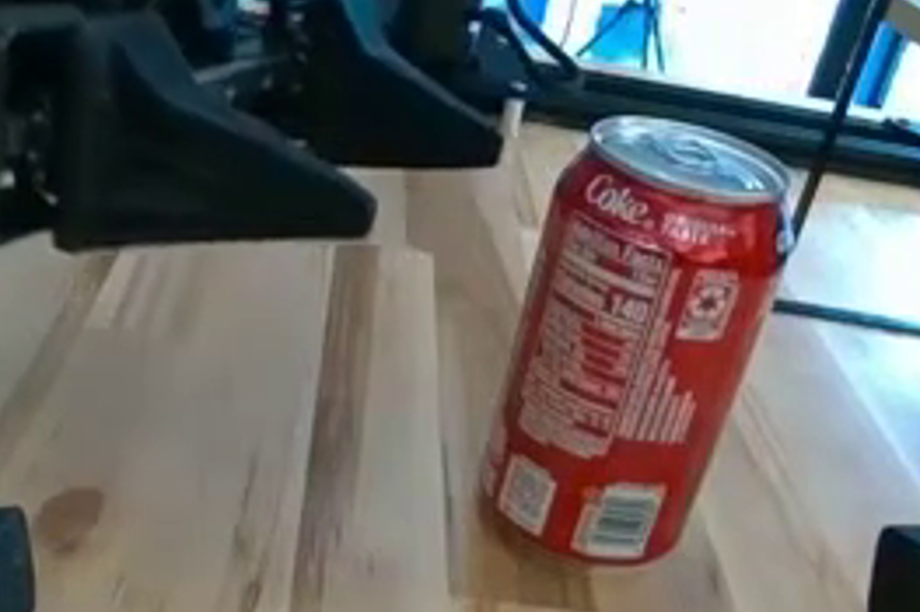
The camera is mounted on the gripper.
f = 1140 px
<question>Figure out the length of the red Coca-Cola can at <666, 250>. Measure in inches.</question>
<answer>It's about 5.1 inches long.</answer>
<question>To pick up the red Coca-Cola can at <666, 250>, how wide is it across? Measure in inches.</question>
<answer>Around 2.4 inches, I'd say.</answer>
<question>What is the depth value of the red Coca-Cola can at <666, 250>? Measure in inches.</question>
<answer>Estimated at 11.2 inches.</answer>
